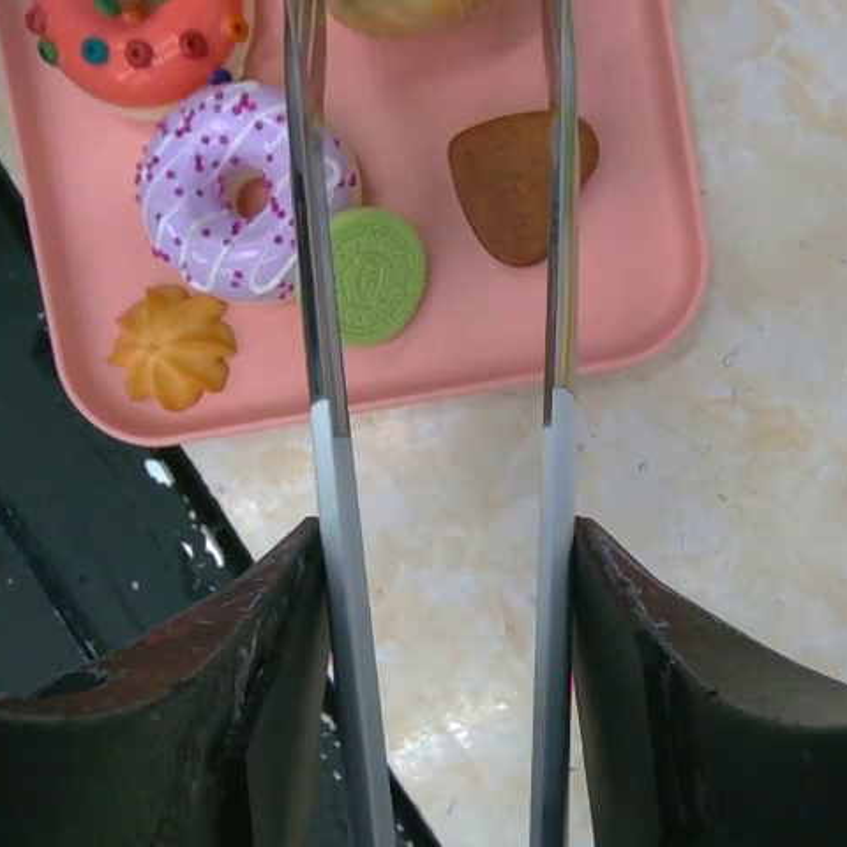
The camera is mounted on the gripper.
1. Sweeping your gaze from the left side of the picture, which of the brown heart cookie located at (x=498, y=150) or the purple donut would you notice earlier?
The purple donut.
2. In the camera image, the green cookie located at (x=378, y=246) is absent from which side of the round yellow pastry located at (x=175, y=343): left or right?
Left.
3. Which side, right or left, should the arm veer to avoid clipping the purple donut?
Right.
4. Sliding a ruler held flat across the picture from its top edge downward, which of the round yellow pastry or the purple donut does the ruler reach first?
The purple donut.
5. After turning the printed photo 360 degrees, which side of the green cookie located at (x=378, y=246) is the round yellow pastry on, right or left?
Left.
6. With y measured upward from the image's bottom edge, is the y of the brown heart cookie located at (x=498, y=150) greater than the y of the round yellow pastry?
Yes.
